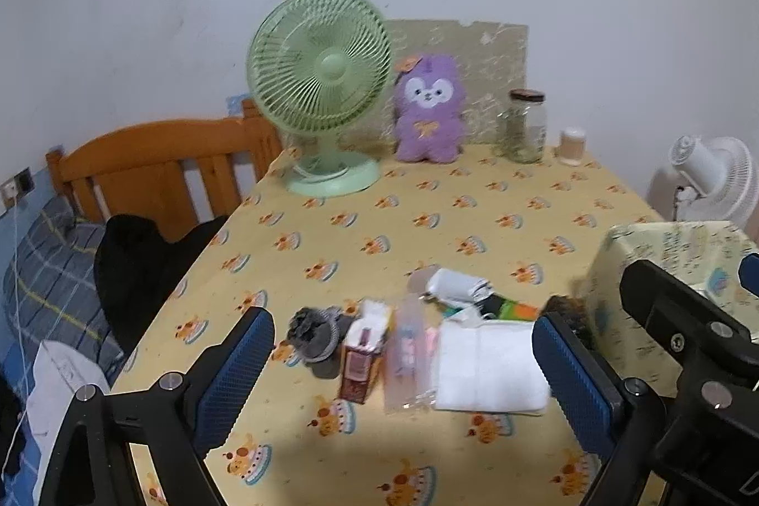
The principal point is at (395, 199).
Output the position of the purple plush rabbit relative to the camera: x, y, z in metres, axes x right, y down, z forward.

(0.055, -0.231, 0.620)

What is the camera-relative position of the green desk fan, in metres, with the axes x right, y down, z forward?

(-0.107, -0.201, 0.406)

